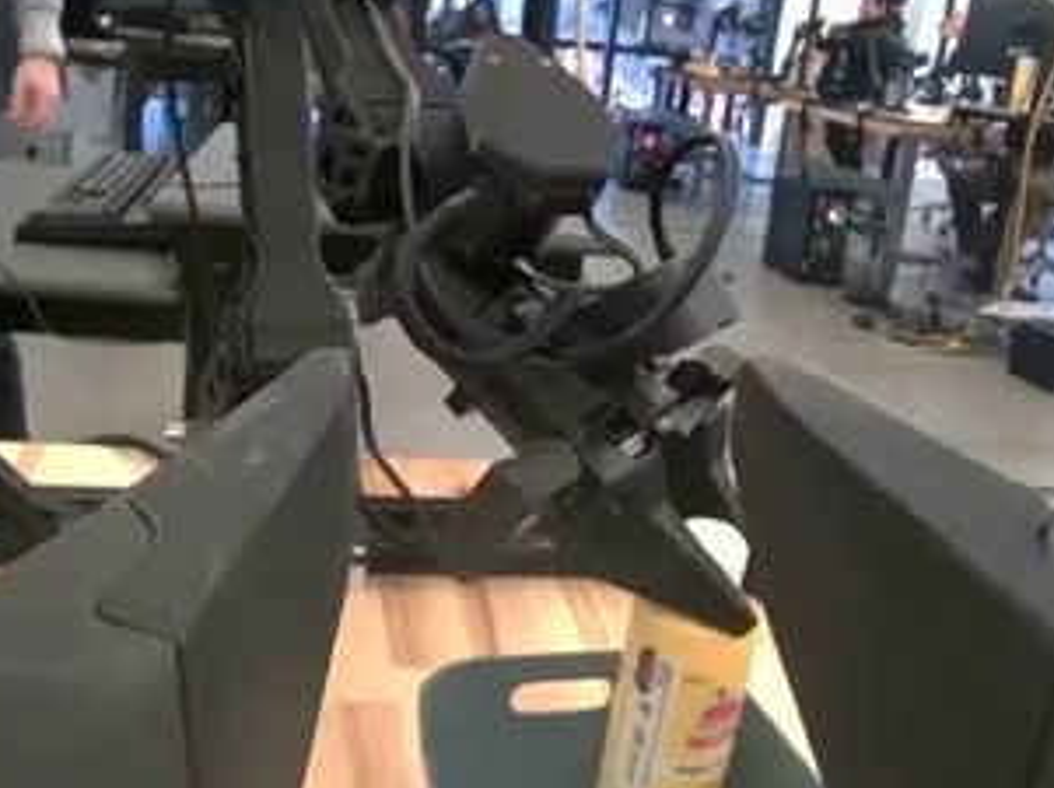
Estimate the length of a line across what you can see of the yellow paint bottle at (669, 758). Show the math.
True size ≈ 4.6 cm
Endpoints: (606, 743), (722, 771)
Apparent size = √((722 − 606)² + (771 − 743)²) = 119 px
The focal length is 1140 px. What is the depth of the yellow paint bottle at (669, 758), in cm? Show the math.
Depth = focal length × true size / apparent size = 1140 × 4.6 / 119 = 44.1 cm
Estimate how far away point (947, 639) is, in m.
0.067
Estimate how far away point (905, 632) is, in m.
0.072
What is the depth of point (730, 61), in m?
5.773
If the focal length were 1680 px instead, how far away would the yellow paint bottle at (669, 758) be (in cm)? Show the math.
Depth = focal length × true size / apparent size = 1680 × 4.6 / 119 = 64.9 cm
